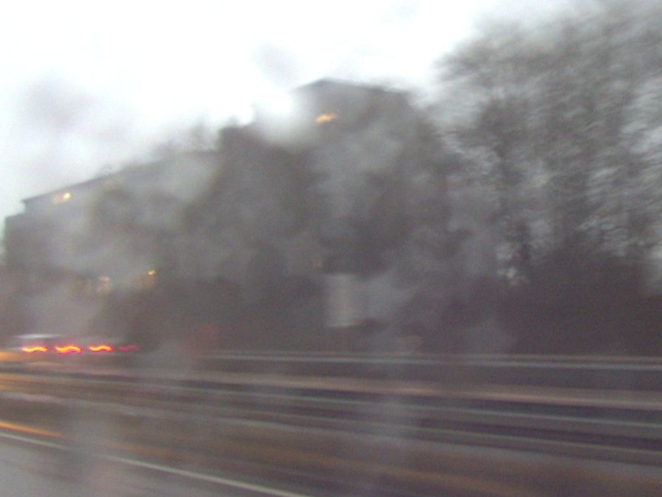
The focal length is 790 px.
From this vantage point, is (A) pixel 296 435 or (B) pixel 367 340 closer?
(A) pixel 296 435

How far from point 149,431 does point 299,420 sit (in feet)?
14.0

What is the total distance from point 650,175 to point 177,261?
29892 mm

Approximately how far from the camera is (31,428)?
13.0 m

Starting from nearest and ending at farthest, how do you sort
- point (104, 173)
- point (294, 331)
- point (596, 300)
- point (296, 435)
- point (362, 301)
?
point (296, 435), point (362, 301), point (596, 300), point (294, 331), point (104, 173)

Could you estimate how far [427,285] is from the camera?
35.4 metres

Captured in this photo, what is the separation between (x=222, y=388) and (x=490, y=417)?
551 centimetres

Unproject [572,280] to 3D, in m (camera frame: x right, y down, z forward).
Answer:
(9.05, 1.16, 28.60)

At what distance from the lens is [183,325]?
46.5 meters

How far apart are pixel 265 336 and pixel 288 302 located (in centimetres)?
228

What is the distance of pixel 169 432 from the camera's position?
11.6m

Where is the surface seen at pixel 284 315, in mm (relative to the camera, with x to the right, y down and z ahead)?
(-2549, 3709, 44902)

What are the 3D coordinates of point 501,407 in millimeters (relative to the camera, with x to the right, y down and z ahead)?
(1678, 1527, 7518)

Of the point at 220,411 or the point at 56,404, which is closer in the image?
the point at 220,411

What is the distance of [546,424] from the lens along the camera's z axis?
6.32 meters

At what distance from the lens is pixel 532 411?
729cm

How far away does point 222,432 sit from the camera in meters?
11.6

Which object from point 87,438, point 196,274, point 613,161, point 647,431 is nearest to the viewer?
point 647,431

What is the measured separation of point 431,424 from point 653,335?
19.8 metres

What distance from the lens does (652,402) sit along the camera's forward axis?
602 centimetres

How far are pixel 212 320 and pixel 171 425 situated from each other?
115 ft

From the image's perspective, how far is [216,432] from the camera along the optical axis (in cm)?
1154
